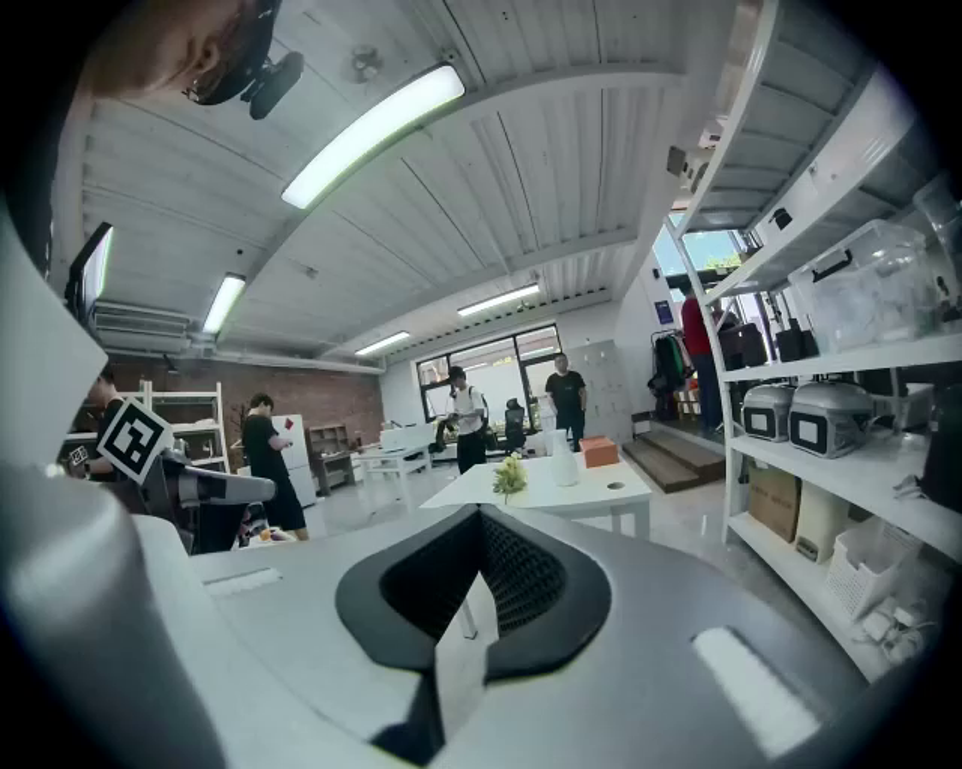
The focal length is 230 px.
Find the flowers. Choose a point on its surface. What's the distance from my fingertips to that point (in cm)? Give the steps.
Where the fingertips would meet: pixel (466, 497), depth ≈ 10.7 cm
Flowers: pixel (511, 479), depth ≈ 81.9 cm
Ahead = object depth - fingertip depth = 81.9 - 10.7 = 71.2 cm
Right of the fingertips ≈ 12.5 cm
Down from the fingertips ≈ 28.3 cm
Total distance = √(ahead² + right² + down²) = √(71.2² + 12.5² + 28.3²) = 77.6 cm
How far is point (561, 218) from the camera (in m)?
1.985
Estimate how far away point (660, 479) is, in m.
1.696
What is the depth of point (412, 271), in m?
2.505
